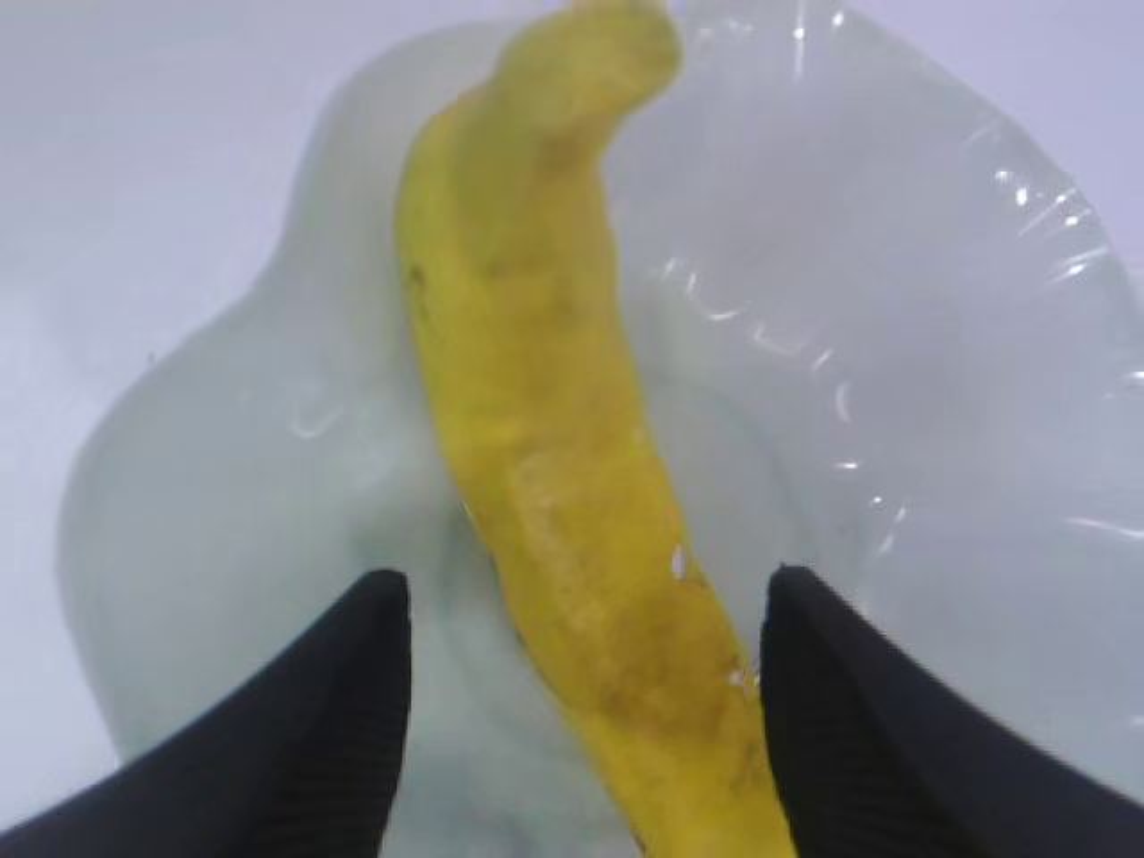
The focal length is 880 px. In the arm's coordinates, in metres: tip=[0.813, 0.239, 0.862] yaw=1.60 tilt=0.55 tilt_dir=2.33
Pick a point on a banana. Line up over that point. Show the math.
Banana: pixel (494, 385)
Spot straight below the gripper: (445, 545)
Gap right in the picture ≈ -0.004 m
Gap up in the picture ≈ 0.034 m
Picture right, in the arm's axes = (cos(yaw), sin(yaw)) = (cos(1.60), sin(1.60)) = (-0.029, 1.000)
Picture up, in the arm's axes = (-sin(yaw), cos(yaw)) = (-1.000, -0.029)
Move = gap right × picture right + gap up × picture up = -0.004 × (-0.029, 1.000) + 0.034 × (-1.000, -0.029) = (-0.034, -0.005) m
New position = tip + move = (0.813, 0.239) + (-0.034, -0.005) = (0.779, 0.234) m
Distance to move = √((-0.034)² + (-0.005)²) = 0.034 m
Lined up before moving (within 0.02 m)? 0.034 ≥ 0.02, so no
